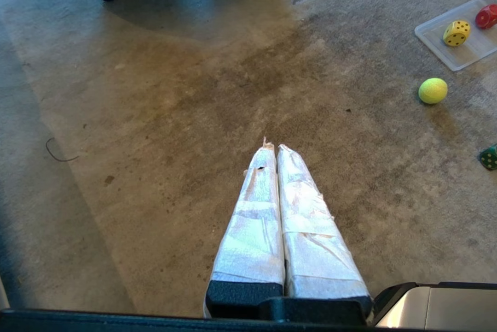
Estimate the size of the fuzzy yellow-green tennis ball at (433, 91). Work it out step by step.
Actual size ≈ 6.4 cm
Edges: (433, 78), (433, 103)
Size in the image = 103 - 78 = 25 px
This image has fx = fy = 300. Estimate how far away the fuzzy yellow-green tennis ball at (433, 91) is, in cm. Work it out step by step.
Distance from the camera = focal length * actual size / size in the image = 300 * 6.4 / 25 = 76.8 cm
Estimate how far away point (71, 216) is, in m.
0.691
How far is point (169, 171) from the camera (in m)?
0.731
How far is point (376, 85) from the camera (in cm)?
82.3
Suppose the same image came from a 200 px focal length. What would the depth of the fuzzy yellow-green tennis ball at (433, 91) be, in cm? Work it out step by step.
Distance from the camera = focal length * actual size / size in the image = 200 * 6.4 / 25 = 51.2 cm
